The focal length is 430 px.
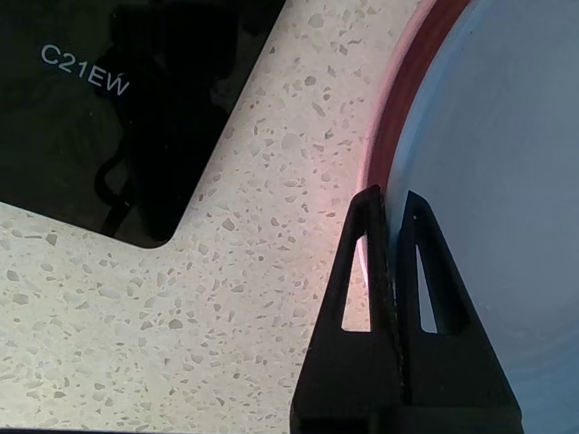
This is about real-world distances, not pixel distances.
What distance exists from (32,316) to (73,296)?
0.049 ft

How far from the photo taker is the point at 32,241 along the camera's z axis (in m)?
0.148

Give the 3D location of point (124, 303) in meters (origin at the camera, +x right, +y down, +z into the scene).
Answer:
(-0.059, 0.031, 0.163)

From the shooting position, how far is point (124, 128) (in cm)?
13.9

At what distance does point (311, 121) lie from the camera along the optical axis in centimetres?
15.5

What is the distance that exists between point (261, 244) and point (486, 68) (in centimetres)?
10.4

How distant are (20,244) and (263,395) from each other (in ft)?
0.365

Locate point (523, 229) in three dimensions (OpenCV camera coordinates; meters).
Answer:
(0.100, 0.005, 0.173)

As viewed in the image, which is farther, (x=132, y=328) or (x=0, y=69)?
(x=132, y=328)

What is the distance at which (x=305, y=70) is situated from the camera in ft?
0.485

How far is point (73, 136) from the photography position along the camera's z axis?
0.137 m

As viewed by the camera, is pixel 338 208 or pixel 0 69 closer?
pixel 0 69

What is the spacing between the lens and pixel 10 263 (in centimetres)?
14.9

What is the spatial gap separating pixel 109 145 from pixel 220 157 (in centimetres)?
3.4

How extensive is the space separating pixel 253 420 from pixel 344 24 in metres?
0.169

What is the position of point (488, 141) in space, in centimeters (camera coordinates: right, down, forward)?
(7.5, -2.9, 15.5)

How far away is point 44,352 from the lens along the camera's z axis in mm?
162

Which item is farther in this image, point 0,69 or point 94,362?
point 94,362

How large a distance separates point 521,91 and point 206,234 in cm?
12.8

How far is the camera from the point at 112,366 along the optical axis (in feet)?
0.558

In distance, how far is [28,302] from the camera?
0.508 feet
